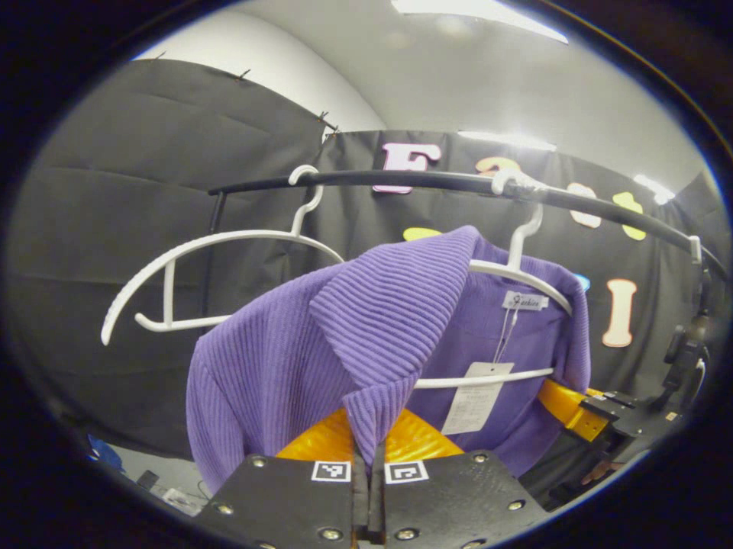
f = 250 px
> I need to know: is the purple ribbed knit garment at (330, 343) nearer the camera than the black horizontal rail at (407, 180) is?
yes
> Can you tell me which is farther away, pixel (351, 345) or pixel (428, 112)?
pixel (428, 112)
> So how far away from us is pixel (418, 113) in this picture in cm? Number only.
218.8
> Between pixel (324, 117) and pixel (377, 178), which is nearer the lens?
pixel (377, 178)
